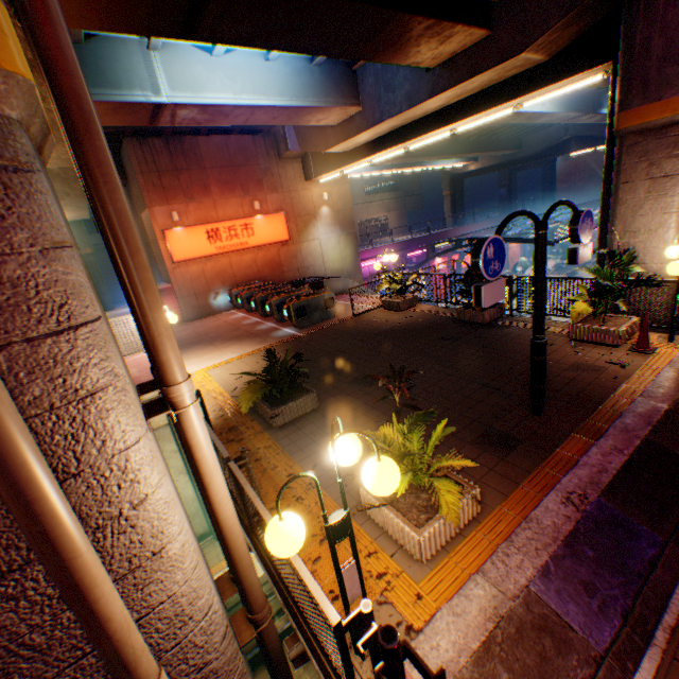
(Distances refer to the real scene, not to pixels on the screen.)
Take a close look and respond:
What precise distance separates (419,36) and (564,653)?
1167 cm

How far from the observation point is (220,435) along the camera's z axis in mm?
6984

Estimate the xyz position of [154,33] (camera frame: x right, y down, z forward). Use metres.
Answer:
(-3.56, -5.88, 6.52)

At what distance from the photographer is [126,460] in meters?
2.10

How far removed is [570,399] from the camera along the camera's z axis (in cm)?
614

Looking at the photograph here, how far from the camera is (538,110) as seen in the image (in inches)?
784

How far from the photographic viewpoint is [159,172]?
53.6 feet

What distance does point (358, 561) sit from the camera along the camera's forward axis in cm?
288

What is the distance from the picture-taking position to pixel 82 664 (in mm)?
2119

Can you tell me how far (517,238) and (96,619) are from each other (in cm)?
2518

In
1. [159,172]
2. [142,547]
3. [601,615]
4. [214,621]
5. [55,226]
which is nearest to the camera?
[55,226]

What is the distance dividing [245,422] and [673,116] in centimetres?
1114

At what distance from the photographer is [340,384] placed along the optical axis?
8250 millimetres

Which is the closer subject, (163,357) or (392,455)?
(163,357)

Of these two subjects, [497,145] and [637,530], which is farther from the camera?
[497,145]

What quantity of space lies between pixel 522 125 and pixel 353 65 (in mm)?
27358

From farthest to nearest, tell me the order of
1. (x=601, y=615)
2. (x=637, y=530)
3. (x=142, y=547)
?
(x=637, y=530)
(x=601, y=615)
(x=142, y=547)

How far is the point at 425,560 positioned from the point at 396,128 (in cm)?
1505

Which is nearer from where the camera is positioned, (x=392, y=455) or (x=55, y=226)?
(x=55, y=226)

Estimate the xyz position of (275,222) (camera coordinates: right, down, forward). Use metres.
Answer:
(-3.75, -6.84, 19.81)

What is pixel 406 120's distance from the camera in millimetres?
12852

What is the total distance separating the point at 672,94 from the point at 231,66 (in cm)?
1130

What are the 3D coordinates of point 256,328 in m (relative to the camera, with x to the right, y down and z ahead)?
(-3.58, -0.48, 14.61)
